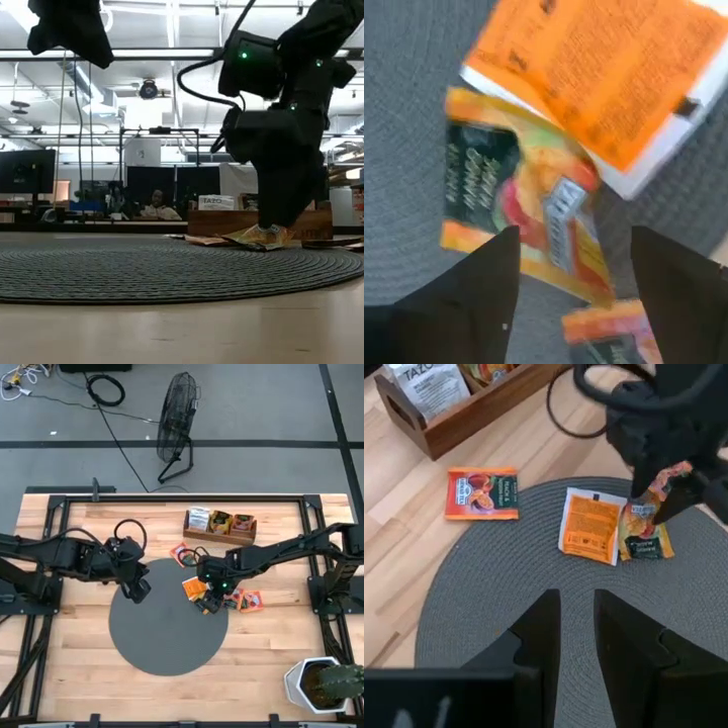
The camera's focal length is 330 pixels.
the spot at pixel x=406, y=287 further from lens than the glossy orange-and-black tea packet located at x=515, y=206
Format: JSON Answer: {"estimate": true}
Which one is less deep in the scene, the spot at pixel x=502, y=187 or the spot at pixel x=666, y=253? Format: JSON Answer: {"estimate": "spot at pixel x=666, y=253"}
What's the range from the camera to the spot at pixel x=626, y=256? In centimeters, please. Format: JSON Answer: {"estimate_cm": 12.1}
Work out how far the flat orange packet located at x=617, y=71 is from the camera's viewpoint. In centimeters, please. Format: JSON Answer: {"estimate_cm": 10.8}
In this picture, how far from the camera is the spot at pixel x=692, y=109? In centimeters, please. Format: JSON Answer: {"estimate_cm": 10.6}
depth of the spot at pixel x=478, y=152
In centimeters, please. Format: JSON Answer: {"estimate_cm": 12.2}
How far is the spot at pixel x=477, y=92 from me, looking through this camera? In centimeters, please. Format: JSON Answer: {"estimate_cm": 12.4}
